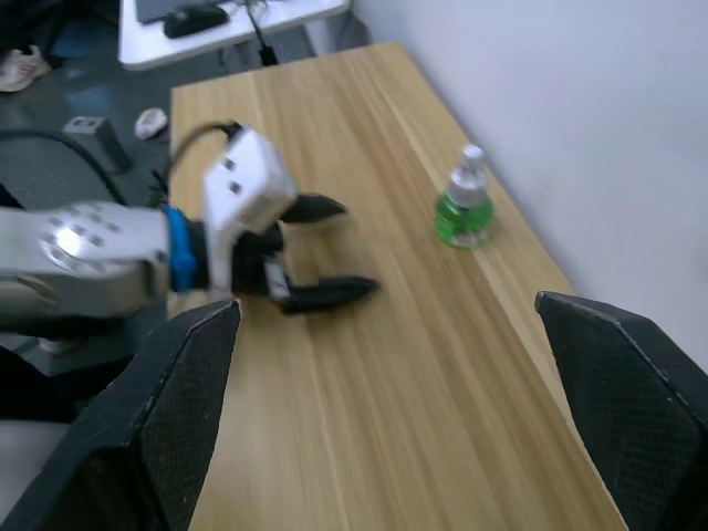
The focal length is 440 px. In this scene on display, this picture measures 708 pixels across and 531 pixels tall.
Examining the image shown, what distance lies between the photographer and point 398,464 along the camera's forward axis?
0.244 metres

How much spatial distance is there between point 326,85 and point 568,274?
13.44 inches

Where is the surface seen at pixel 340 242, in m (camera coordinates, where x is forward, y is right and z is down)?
(0.348, -0.014, -0.020)

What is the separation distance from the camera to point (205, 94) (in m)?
0.519

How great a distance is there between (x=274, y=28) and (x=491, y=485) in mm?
731

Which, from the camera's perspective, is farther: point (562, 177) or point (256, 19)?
point (256, 19)

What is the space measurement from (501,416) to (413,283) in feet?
0.355

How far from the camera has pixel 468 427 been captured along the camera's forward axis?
0.254 m

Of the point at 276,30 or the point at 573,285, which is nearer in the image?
the point at 573,285

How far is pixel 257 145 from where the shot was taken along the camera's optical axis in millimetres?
250

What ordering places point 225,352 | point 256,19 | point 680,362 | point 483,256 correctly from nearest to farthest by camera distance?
point 680,362, point 225,352, point 483,256, point 256,19

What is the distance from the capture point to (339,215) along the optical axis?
367 millimetres

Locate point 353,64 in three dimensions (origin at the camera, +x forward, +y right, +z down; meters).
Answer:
(0.535, -0.005, -0.254)

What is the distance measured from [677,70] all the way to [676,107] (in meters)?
0.018

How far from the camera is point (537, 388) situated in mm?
265

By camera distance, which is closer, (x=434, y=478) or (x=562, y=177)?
(x=434, y=478)

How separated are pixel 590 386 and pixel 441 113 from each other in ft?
1.357

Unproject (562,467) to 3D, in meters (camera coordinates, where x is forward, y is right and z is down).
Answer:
(0.237, 0.113, 0.110)

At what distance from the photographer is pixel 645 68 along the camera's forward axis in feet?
0.768

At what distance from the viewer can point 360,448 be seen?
251 mm

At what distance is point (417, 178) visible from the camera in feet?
1.271

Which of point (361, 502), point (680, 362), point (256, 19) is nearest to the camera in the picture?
point (680, 362)

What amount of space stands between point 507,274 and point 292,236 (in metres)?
0.171
